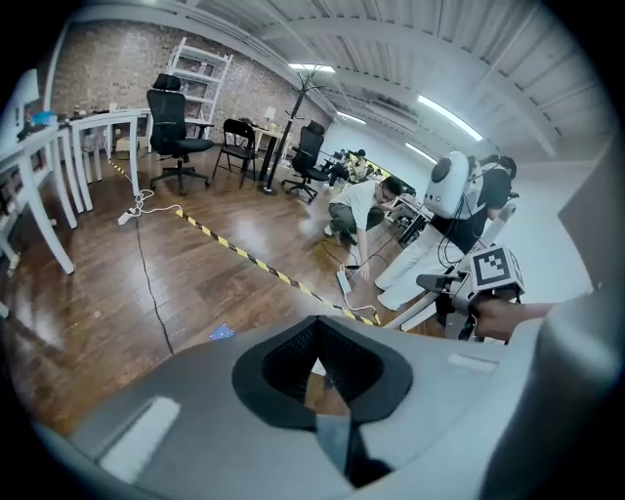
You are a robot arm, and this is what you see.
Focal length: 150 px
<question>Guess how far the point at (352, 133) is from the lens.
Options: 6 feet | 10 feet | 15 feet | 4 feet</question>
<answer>15 feet</answer>
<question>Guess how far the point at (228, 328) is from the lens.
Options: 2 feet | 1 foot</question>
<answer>2 feet</answer>
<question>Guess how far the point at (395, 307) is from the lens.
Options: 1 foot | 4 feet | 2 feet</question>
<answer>4 feet</answer>
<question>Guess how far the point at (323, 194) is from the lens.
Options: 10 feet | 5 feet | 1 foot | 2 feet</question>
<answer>10 feet</answer>
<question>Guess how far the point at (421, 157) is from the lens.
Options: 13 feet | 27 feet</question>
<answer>13 feet</answer>
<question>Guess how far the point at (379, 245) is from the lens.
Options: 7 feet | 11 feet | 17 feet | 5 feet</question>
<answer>7 feet</answer>
